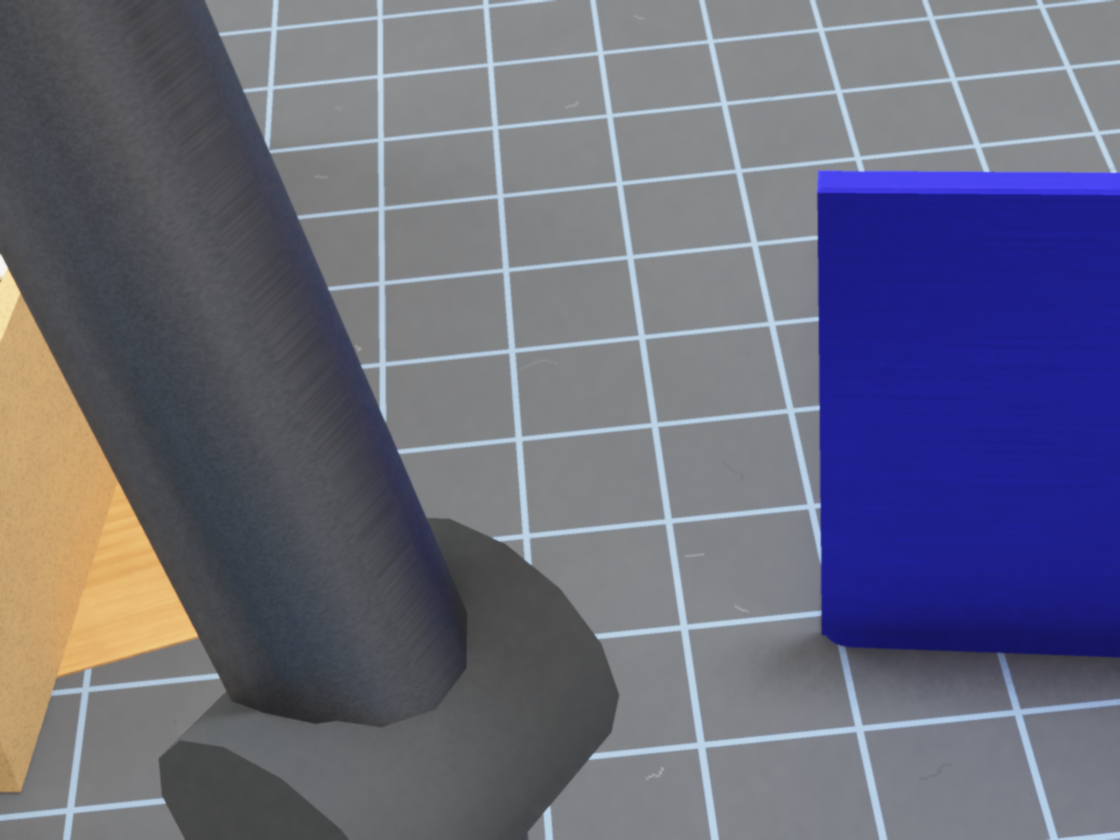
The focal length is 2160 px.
### What is the direct line distance between the point at (1009, 439) and the point at (943, 544) (inches)? Roughly is fine.
2

### How far off is the point at (1044, 636) from whoever took this picture (inches)? Roughly is fine.
29

### What's the camera's distance to the point at (889, 539) (inches)? Roughly is fine.
27

### Can you tell if the point at (943, 544) is closer to the camera than the point at (557, 90)?
yep

### What's the camera depth reading for the point at (1097, 581) (inches)? Roughly is fine.
27

